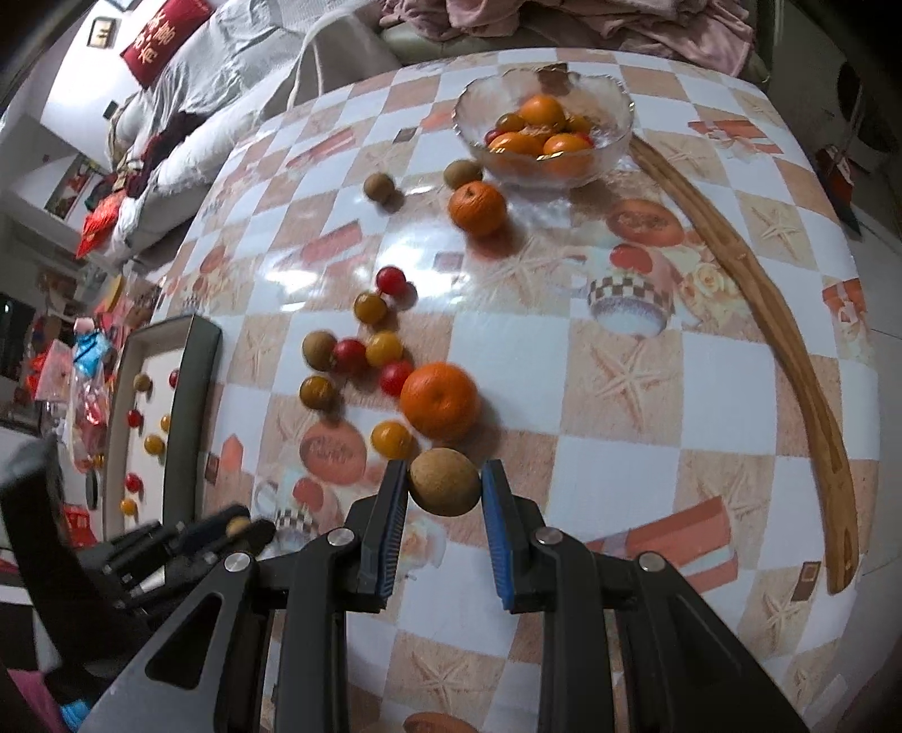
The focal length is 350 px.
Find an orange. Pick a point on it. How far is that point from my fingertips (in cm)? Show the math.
Where the fingertips would meet: at (445, 481), depth ~ 12.9 cm
Orange: at (440, 398), depth ~ 15.9 cm
Ahead = object depth - fingertip depth = 15.9 - 12.9 = 3.0 cm
Right of the fingertips ~ -0.2 cm
Down from the fingertips ~ -3.1 cm
Straight-line distance = sqrt(ahead**2 + right**2 + down**2) = sqrt(3.0**2 + (-0.2)**2 + (-3.1)**2) = 4.3 cm
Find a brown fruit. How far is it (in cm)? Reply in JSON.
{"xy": [461, 171], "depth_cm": 20.4}
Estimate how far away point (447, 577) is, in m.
0.166
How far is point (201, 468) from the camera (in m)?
0.249
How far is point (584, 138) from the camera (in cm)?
18.2
